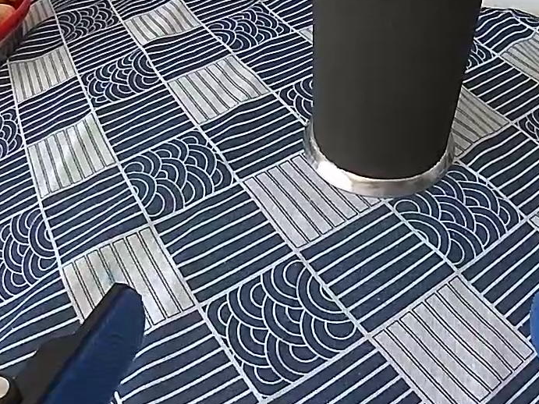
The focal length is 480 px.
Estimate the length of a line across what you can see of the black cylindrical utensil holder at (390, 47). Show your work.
Actual size ≈ 9.7 cm
Opposite edges: (313, 64), (465, 70)
Size in the image = sqrt((465 - 313)^2 + (70 - 64)^2) = 152 px
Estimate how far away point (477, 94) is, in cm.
43.1
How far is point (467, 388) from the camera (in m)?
0.248
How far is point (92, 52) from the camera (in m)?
0.475
